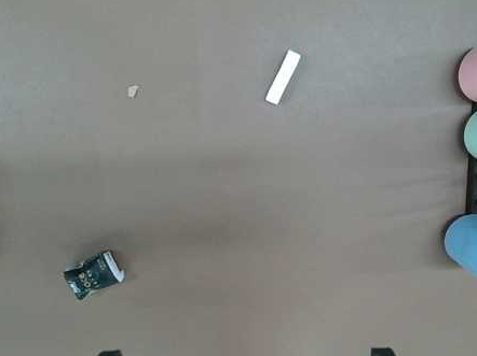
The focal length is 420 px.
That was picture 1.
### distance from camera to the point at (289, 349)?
I'd say 25.9 inches.

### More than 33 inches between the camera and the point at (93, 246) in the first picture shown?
No.

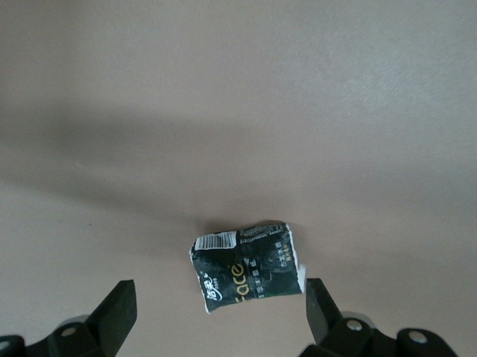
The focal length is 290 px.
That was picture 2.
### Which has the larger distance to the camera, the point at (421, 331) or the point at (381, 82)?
The point at (381, 82).

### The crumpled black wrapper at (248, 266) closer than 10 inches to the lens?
Yes.

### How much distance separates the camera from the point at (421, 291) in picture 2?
The point at (421, 291) in picture 2 sits about 9.1 inches away.

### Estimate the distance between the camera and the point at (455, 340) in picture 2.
The point at (455, 340) in picture 2 sits about 9.5 inches away.

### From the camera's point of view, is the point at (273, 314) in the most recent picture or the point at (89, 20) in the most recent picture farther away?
The point at (273, 314) in the most recent picture.

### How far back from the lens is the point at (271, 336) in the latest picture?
That's 9.7 inches.

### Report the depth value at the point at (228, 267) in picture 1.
Roughly 25.3 inches.

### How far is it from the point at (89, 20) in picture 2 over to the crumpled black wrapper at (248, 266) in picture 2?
They're about 7.7 inches apart.

